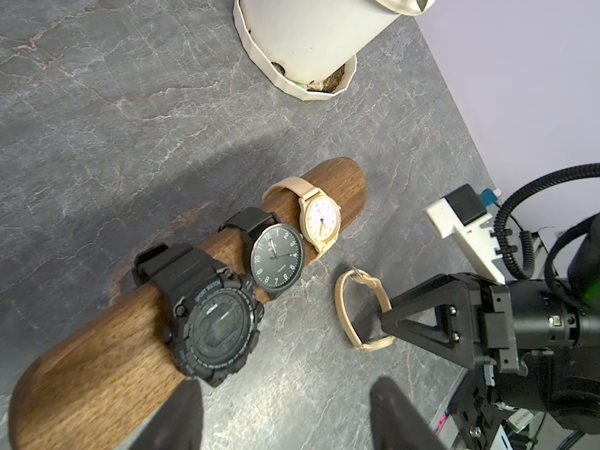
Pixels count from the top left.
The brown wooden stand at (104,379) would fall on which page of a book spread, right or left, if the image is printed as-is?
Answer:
left
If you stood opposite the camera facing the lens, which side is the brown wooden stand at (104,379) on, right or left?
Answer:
right
